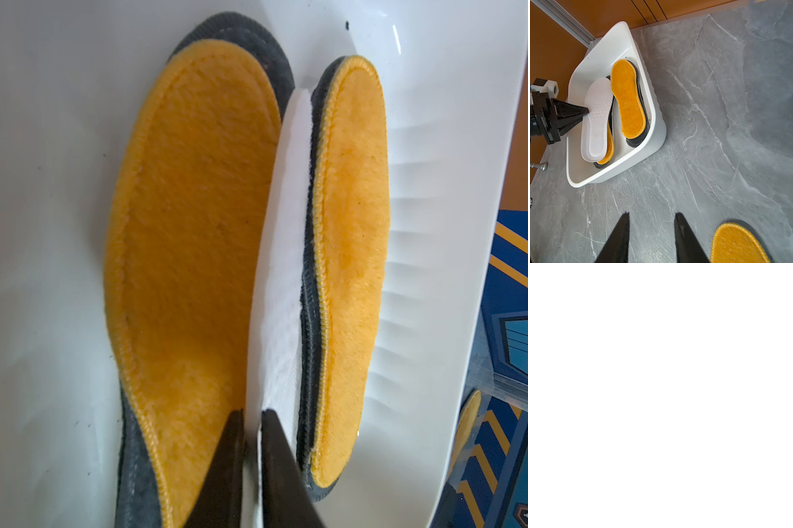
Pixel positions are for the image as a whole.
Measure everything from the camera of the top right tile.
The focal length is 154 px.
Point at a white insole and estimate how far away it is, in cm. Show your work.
Position in the image: (598, 113)
Opposite edges: (590, 162), (601, 77)
Span in the image = √((601 − 590)² + (162 − 77)²) = 86 px
Physical span ≈ 23.8 cm
Depth = focal length × physical span / span in the image = 154 × 23.8 / 86 = 42.6 cm
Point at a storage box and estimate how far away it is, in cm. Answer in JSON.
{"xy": [607, 42], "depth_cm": 43.7}
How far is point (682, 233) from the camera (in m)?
0.076
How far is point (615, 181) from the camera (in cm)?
35.3
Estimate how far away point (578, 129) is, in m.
0.413
